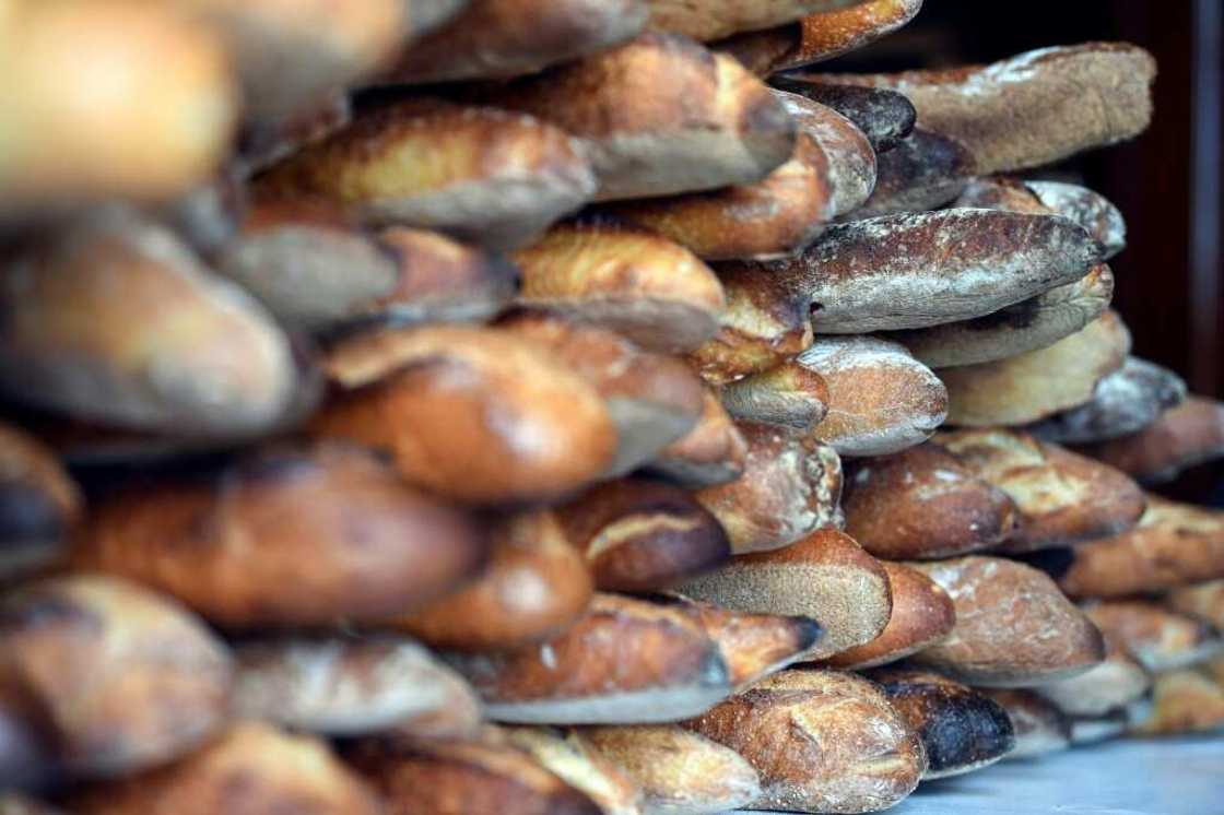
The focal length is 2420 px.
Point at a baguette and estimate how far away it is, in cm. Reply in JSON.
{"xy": [291, 541], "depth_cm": 90.6}
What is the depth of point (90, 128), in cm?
80.4
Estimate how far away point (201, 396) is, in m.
0.866
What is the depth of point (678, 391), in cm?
104.8
